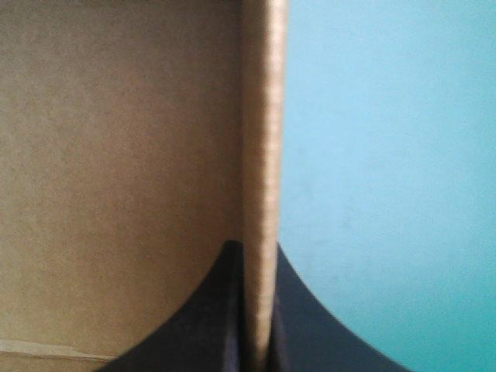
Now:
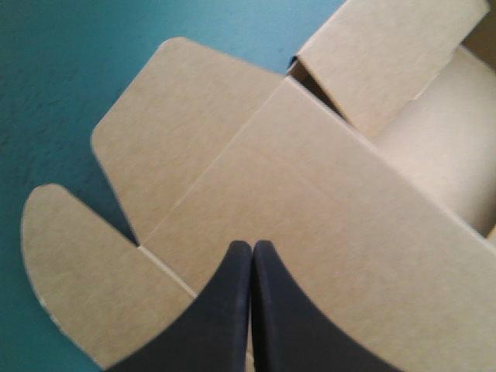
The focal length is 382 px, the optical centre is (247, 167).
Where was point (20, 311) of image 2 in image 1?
out of view
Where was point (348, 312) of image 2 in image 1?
out of view
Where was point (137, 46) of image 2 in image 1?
out of view
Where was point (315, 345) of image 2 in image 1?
on the gripper
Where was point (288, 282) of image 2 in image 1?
on the gripper
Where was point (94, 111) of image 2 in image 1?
out of view
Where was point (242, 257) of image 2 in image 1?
on the gripper
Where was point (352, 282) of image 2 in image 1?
out of view
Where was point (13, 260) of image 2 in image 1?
out of view
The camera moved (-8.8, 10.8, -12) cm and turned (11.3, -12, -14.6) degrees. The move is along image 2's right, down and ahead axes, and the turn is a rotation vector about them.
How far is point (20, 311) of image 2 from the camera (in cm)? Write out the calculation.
In image 1: out of view, so can't triangulate
Depth by eye ≈ 32.6 cm
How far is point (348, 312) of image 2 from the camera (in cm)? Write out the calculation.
In image 1: out of view, so can't triangulate
Depth by eye ≈ 27.6 cm
